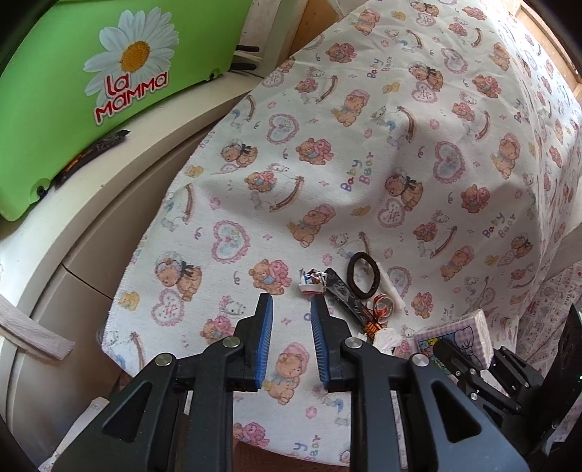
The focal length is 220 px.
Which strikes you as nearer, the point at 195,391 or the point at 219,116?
the point at 195,391

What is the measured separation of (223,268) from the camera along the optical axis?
167 millimetres

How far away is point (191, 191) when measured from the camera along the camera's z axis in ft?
0.56

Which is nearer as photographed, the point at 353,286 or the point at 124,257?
the point at 353,286

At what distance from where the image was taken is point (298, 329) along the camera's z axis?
6.40 inches

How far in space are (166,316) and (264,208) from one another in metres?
0.12

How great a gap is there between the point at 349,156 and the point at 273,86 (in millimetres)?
121

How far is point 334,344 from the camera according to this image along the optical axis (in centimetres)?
7.8

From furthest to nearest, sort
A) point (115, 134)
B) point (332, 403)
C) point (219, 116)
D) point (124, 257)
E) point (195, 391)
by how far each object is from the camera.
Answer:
1. point (219, 116)
2. point (124, 257)
3. point (115, 134)
4. point (332, 403)
5. point (195, 391)

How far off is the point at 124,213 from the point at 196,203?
11.1cm

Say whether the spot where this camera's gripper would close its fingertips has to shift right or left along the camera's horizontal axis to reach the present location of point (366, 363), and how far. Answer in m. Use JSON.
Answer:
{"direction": "right", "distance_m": 0.026}

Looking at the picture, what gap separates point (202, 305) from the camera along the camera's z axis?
15.0 cm

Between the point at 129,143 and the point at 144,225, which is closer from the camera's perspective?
the point at 129,143

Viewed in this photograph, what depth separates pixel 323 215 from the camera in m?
0.19

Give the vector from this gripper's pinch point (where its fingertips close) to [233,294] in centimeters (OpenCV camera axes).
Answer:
(-4.2, 0.5, 3.0)

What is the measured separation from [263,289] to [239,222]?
5.9 centimetres

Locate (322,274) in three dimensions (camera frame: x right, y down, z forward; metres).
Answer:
(0.028, 0.027, 0.188)

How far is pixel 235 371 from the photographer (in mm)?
65

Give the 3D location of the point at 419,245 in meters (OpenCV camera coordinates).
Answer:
(0.128, 0.003, 0.194)

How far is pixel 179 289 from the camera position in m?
0.15

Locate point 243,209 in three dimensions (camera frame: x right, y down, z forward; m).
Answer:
(-0.039, -0.028, 0.183)

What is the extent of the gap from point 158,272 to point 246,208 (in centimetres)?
8.9

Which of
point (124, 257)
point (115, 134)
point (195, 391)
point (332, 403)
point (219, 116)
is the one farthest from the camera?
point (219, 116)

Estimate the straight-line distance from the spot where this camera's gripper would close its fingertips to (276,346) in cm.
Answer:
4.8

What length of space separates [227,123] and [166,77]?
108 millimetres

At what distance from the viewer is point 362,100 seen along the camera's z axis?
177mm

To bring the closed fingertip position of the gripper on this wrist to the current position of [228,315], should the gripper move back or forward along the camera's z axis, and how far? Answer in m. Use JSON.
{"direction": "forward", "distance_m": 0.022}
